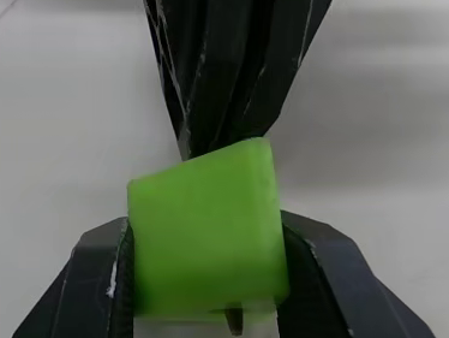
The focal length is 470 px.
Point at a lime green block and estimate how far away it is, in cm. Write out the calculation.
Position in the image: (205, 227)
Endpoints: (135, 240), (281, 224)
Apparent size = sqrt((281 - 135)^2 + (240 - 224)^2) = 147 px
True size ≈ 2.6 cm
Depth = focal length * true size / apparent size = 470 * 2.6 / 147 = 8.3 cm
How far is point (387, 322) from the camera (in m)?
0.061
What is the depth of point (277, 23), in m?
0.076
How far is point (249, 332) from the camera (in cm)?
9.5
